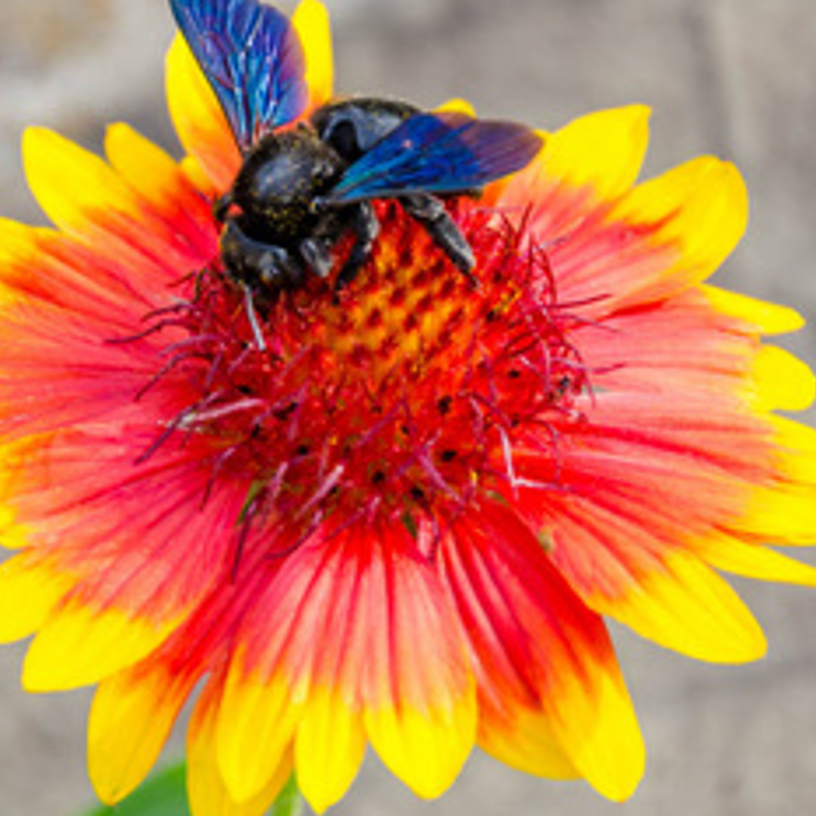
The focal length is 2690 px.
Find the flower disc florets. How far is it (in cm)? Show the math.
Position in the image: (379, 379)
Opposite edges: (176, 432), (572, 323)
Apparent size = √((572 − 176)² + (432 − 323)²) = 411 px
Real size ≈ 2.6 cm
Distance from the camera = focal length × real size / apparent size = 2690 × 2.6 / 411 = 17.0 cm
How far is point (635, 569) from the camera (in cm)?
16.1
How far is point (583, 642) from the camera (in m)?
0.16
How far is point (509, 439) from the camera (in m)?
0.17
